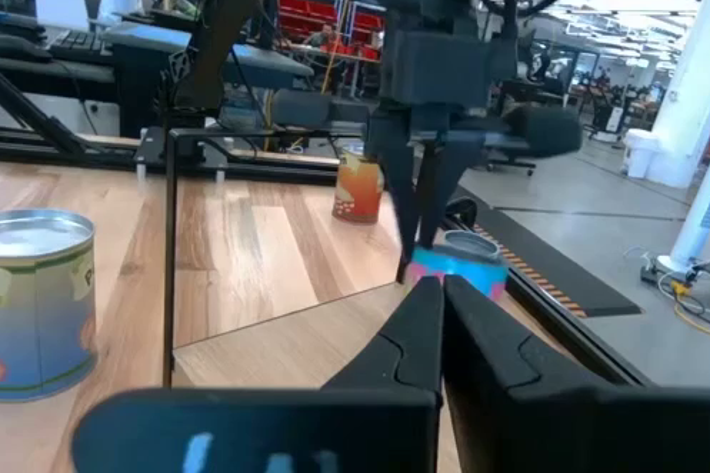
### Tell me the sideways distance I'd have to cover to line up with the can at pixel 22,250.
The lateral move that lines the hand up with the can at pixel 22,250 is 21.9 cm left.

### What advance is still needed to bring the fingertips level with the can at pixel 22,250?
Only counting the approach direction, the can at pixel 22,250 is forward of the fingertip plane by 13.9 cm.

